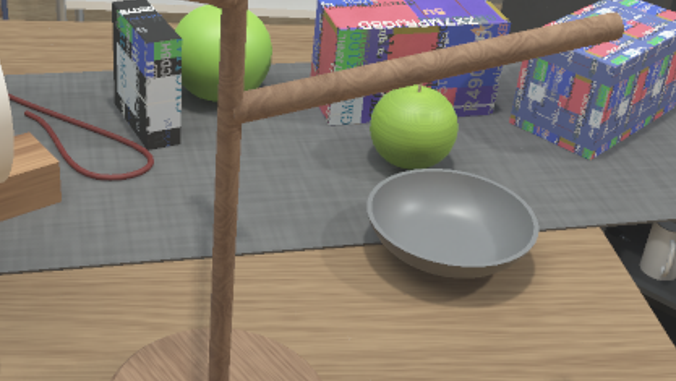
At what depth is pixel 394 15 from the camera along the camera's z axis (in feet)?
2.432

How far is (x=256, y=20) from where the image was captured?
0.749 metres

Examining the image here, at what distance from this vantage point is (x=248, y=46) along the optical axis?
28.79 inches

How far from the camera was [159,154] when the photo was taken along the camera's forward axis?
69.8 centimetres

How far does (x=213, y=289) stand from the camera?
448 millimetres

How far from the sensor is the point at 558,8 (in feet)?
5.439

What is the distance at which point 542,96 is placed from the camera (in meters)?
0.755

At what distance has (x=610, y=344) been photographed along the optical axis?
1.900 ft
